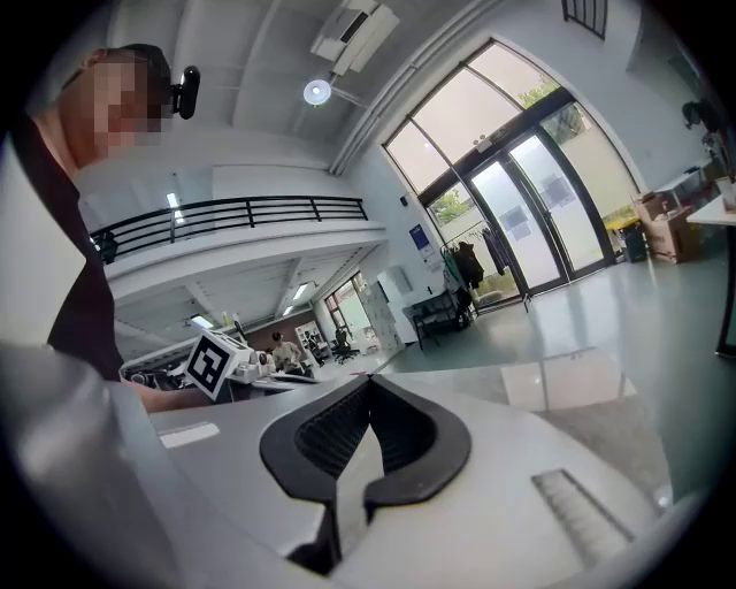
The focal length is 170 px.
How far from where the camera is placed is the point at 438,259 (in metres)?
3.10

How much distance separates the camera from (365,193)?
12.984 ft

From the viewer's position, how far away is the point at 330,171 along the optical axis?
3950mm

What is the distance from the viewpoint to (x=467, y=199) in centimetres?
268.0

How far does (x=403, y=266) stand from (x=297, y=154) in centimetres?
376.1

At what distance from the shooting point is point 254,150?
2.81m

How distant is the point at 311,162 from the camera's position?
3596 millimetres

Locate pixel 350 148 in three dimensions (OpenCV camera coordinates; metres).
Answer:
(-0.490, -3.338, 3.445)

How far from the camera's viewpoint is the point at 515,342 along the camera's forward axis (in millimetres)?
1564

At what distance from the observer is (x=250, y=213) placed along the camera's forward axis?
7.965 feet

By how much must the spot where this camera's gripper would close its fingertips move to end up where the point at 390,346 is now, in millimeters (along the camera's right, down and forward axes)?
(477, 1319, 3936)

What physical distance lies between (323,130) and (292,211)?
271.8cm

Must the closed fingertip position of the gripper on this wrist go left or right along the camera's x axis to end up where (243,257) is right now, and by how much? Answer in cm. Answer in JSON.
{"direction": "left", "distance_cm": 176.7}

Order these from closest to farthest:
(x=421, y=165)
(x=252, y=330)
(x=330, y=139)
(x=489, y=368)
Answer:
(x=489, y=368) < (x=421, y=165) < (x=330, y=139) < (x=252, y=330)

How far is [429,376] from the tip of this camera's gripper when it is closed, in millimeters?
611

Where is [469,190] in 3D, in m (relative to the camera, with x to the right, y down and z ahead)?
(1.737, -1.747, 2.570)

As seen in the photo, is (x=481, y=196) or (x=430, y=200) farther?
(x=430, y=200)

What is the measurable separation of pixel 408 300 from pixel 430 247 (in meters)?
1.14

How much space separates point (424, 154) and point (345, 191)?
2.08m

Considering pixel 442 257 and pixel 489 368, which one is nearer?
pixel 489 368

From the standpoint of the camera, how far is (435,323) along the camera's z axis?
10.421ft

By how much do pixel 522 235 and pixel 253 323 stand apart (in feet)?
23.83

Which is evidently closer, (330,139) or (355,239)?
(355,239)

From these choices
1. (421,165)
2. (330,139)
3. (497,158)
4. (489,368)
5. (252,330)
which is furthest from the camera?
(252,330)

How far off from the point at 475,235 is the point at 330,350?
498.5 cm

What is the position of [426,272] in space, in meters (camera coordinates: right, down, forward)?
(1.106, -0.355, 3.382)

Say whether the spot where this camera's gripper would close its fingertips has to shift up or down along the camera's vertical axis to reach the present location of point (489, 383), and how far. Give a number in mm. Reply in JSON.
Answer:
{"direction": "down", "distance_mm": 209}
